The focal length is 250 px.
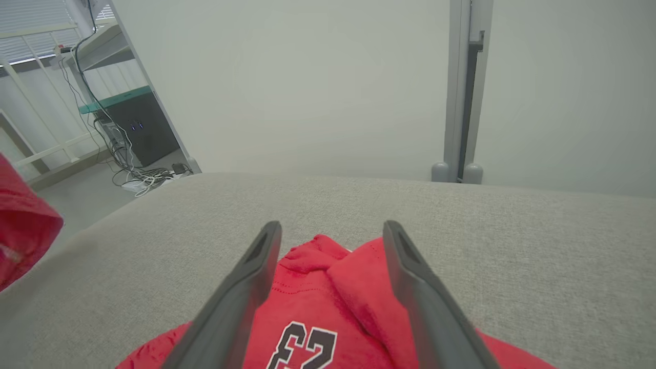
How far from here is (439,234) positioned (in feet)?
0.760

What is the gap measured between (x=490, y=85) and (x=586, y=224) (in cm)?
37.1

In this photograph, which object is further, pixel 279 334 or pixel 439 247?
pixel 439 247

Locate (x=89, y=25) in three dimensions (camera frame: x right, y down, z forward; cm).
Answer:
(-115.0, -86.7, 115.4)

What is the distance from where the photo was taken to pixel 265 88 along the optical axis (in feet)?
2.312

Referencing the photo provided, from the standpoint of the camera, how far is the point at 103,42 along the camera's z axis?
40.94 inches

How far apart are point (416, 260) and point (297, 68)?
0.666m

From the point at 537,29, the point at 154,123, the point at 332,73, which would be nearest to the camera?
the point at 537,29

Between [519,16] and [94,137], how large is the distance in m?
3.248

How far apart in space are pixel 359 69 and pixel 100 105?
1826 millimetres

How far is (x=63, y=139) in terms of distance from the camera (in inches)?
84.90

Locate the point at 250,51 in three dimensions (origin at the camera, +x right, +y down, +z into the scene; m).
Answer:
(-0.203, -0.405, 0.661)

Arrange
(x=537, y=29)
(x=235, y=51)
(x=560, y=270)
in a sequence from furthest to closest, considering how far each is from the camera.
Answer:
(x=235, y=51) → (x=537, y=29) → (x=560, y=270)

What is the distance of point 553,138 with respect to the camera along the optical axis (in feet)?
1.572

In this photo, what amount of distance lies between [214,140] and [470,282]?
37.24 inches

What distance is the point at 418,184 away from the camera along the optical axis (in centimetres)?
32.6

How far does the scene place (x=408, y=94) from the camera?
55.7 centimetres

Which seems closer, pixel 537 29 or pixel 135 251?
pixel 135 251

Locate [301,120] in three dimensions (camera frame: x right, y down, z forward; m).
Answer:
(-0.074, -0.240, 0.715)

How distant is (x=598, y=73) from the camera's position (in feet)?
1.302

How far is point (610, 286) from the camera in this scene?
0.162m

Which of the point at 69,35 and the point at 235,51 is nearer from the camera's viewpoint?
the point at 235,51

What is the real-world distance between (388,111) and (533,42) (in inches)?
11.14
